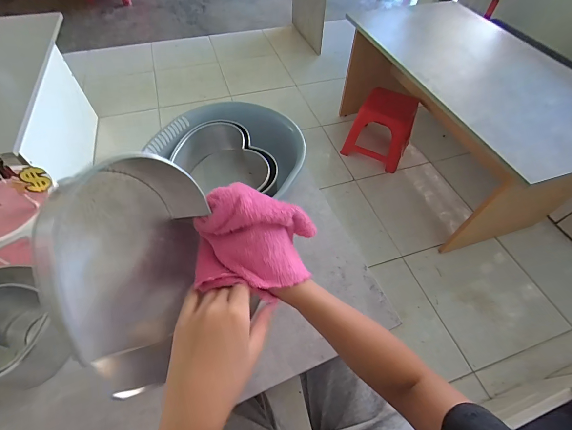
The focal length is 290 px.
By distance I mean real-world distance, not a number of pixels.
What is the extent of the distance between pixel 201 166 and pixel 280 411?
2.042ft

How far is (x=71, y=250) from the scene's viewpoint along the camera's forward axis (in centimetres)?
26.1

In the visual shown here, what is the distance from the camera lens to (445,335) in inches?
36.71

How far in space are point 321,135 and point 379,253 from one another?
69.0 centimetres

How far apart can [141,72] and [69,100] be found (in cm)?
69.2

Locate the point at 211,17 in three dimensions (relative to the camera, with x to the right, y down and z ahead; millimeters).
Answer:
(-573, -1521, 2207)

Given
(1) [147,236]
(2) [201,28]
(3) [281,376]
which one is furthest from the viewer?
(2) [201,28]

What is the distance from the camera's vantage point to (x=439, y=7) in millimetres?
1374

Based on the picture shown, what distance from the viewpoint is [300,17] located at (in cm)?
187.9

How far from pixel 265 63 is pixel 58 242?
1.840 metres

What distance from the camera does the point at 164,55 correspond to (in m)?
1.854

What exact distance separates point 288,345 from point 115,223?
313 mm

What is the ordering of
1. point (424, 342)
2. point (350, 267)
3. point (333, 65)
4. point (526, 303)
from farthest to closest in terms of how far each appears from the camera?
1. point (333, 65)
2. point (526, 303)
3. point (424, 342)
4. point (350, 267)

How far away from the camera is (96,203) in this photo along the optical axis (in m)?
0.277

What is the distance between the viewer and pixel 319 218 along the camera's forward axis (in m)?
0.587

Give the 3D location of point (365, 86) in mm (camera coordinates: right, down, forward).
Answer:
(375, -602, 1347)

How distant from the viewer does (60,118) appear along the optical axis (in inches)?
41.12

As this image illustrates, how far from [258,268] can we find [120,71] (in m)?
1.969

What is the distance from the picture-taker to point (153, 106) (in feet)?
5.176

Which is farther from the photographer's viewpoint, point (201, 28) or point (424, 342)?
point (201, 28)

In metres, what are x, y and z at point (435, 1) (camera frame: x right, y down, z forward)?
(0.731, -1.047, 1.405)

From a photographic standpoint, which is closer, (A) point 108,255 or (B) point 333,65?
(A) point 108,255
